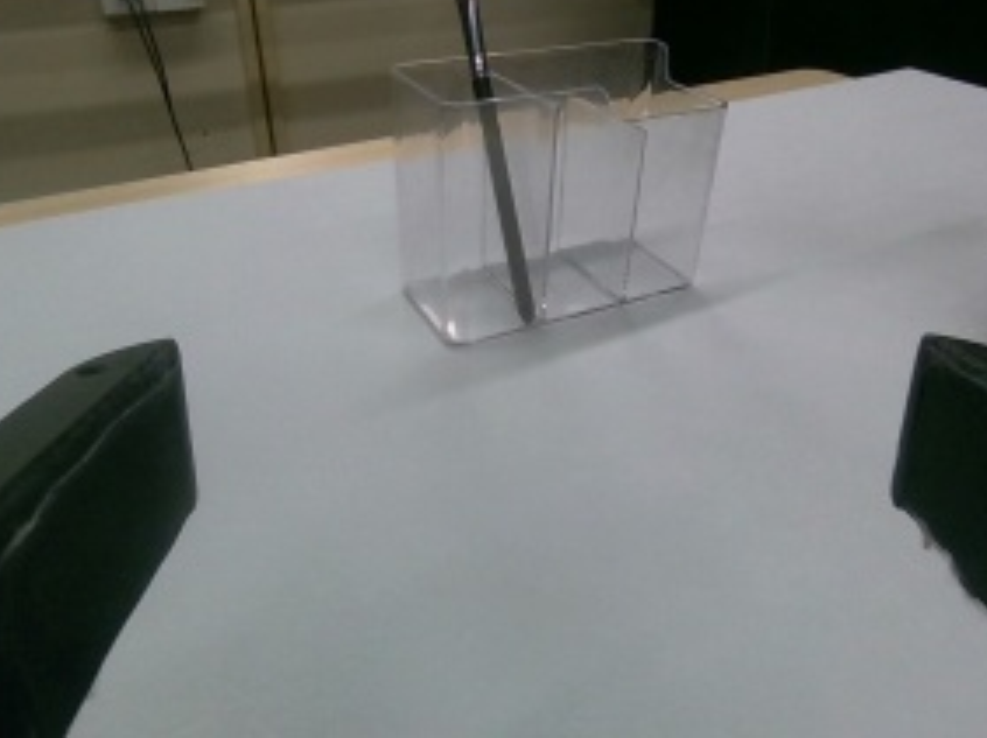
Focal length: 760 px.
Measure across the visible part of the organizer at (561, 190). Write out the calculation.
Real span ≈ 11.4 cm
Edges: (551, 51), (572, 312)
Span in pixels = √((572 − 551)² + (312 − 51)²) = 262 px
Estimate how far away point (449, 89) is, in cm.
30.8
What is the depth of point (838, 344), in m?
0.312
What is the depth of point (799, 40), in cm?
144.6
